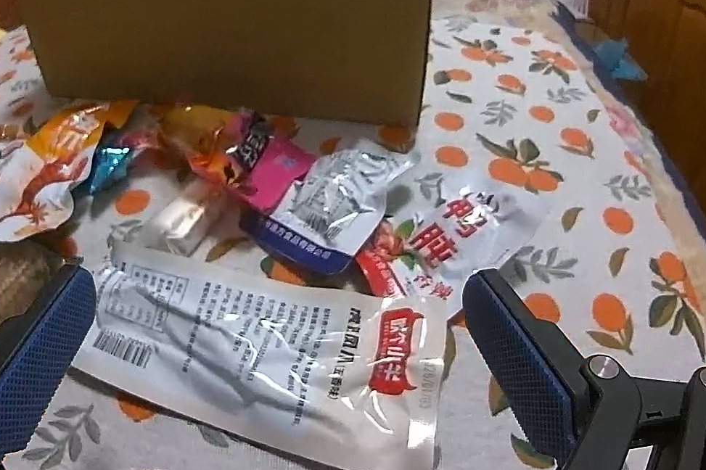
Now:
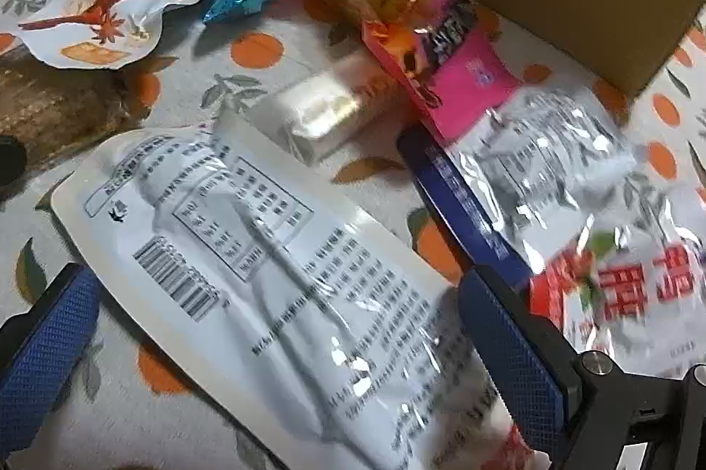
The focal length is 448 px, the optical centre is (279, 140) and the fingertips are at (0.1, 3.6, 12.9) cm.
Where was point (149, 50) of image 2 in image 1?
[68, 217]
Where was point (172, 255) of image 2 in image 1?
[115, 336]
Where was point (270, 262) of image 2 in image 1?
[170, 314]
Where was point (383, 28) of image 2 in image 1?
[203, 158]
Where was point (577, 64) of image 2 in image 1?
[362, 124]
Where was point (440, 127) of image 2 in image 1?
[260, 204]
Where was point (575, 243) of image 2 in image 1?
[382, 233]
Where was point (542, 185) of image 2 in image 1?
[339, 206]
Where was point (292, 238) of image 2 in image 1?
[182, 298]
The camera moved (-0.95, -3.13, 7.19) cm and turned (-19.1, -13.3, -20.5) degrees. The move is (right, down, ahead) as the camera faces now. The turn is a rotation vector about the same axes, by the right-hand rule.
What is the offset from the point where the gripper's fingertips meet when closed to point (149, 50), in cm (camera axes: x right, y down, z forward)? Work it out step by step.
In image 1: (68, 217)
Lens distortion: too large to triangulate
Depth by eye ≈ 14.3 cm
Right of the camera ≈ -4.3 cm
Down from the camera ≈ -3.0 cm
From the fingertips = (right, down, depth) - fingertips = (-4.3, -3.0, 14.3) - (0.1, 3.6, 12.9) = (-4.4, -6.6, 1.4) cm
Would closing now pinch that exact spot? no
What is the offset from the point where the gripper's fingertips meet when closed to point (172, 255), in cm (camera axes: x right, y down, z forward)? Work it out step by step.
In image 1: (115, 336)
Lens distortion: too large to triangulate
Depth by eye ≈ 11.1 cm
Right of the camera ≈ -2.8 cm
Down from the camera ≈ 3.0 cm
From the fingertips = (right, down, depth) - fingertips = (-2.8, 3.0, 11.1) - (0.1, 3.6, 12.9) = (-2.9, -0.6, -1.8) cm
Would closing now pinch that exact spot? maybe
